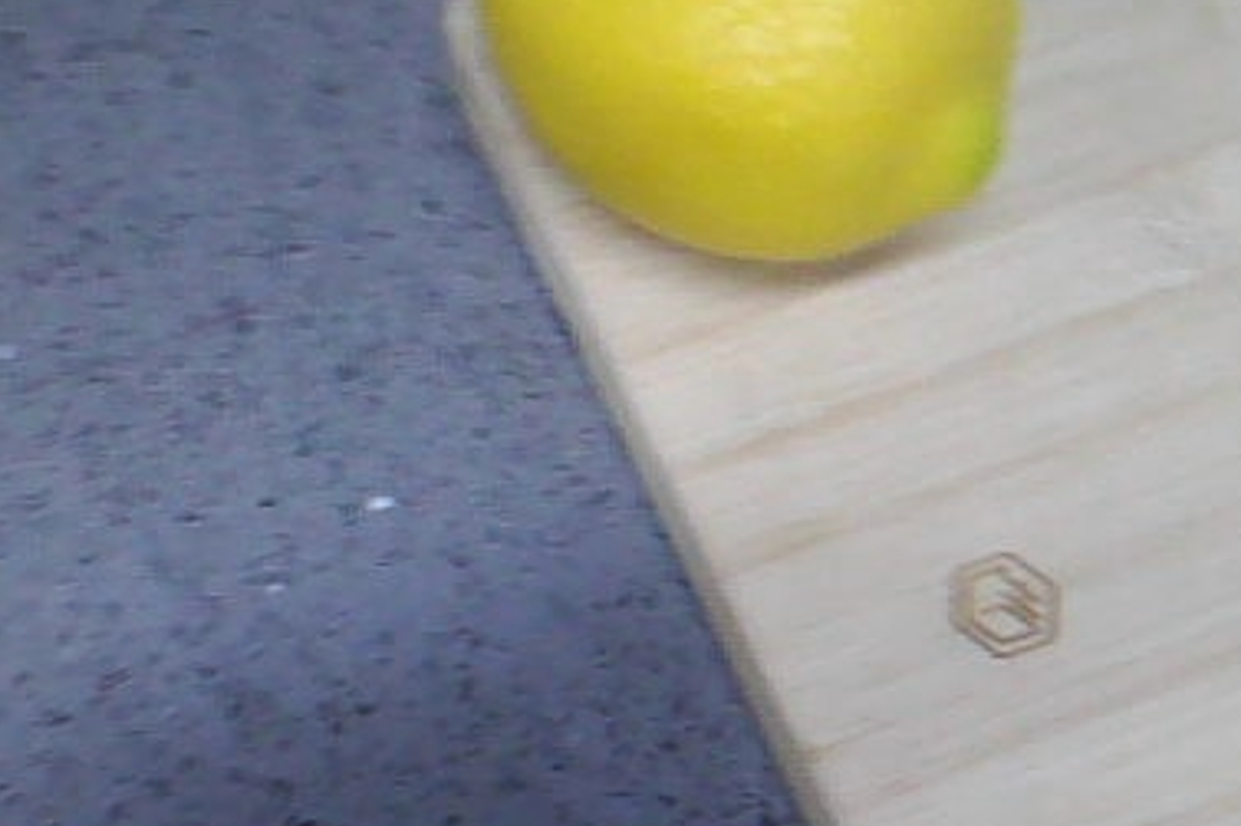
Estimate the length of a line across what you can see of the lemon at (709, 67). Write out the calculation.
Physical span: about 7.5 cm
Edges: (498, 67), (1008, 67)
Apparent span = 1008 - 498 = 510 px
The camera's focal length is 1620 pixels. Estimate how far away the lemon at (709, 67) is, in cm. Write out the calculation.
Distance from the camera = focal length * physical span / apparent span = 1620 * 7.5 / 510 = 23.8 cm
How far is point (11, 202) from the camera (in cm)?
29.9
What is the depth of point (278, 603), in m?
0.275
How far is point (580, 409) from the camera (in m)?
0.287
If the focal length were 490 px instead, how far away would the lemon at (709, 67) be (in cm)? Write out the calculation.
Distance from the camera = focal length * physical span / apparent span = 490 * 7.5 / 510 = 7.2 cm
